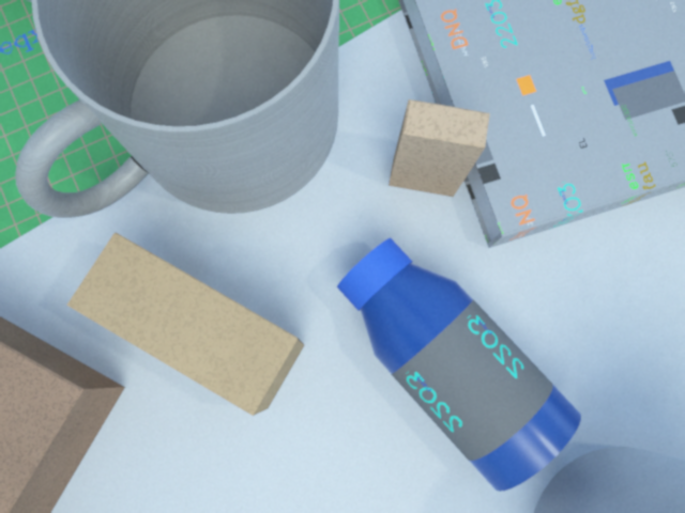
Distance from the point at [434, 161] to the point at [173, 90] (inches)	5
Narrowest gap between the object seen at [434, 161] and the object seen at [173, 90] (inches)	1
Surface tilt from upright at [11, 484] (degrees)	90
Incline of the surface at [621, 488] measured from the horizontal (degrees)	90
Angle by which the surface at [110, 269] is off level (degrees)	0
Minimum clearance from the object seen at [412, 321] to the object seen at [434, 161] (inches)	1
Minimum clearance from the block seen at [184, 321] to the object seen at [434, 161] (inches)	3
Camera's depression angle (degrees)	79
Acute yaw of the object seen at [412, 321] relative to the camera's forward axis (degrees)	44
